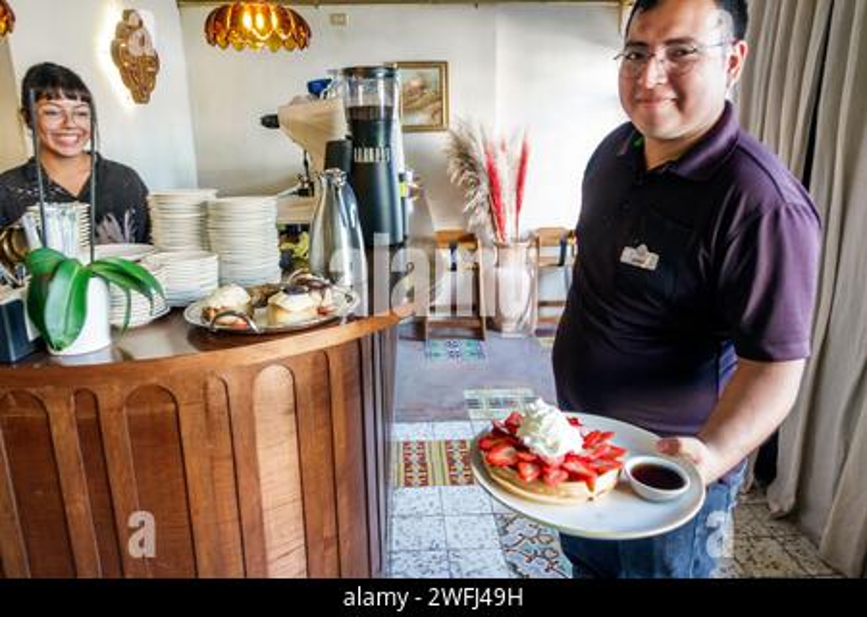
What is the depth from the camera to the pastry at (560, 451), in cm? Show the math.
Edges: (477, 451), (625, 451)
Actual size parallel to the image plane: about 25.4 cm
Size in the image = 625 - 477 = 148 px
Focal length: about 620 px
Depth = focal length * actual size / size in the image = 620 * 25.4 / 148 = 106.4 cm
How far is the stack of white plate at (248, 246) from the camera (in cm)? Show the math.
Edges: (245, 196), (245, 286)
Actual size parallel to the image plane: about 24.9 cm
Size in the image = 286 - 196 = 90 px
Depth = focal length * actual size / size in the image = 620 * 24.9 / 90 = 171.5 cm
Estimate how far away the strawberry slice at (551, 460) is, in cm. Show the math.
Edges: (539, 458), (568, 456)
Actual size parallel to the image plane: about 4.9 cm
Size in the image = sqrt((568 - 539)^2 + (458 - 456)^2) = 29 px
Depth = focal length * actual size / size in the image = 620 * 4.9 / 29 = 104.8 cm
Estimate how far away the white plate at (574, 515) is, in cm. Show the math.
Edges: (471, 449), (701, 507)
Actual size parallel to the image plane: about 36.6 cm
Size in the image = sqrt((701 - 471)^2 + (507 - 449)^2) = 237 px
Depth = focal length * actual size / size in the image = 620 * 36.6 / 237 = 95.7 cm
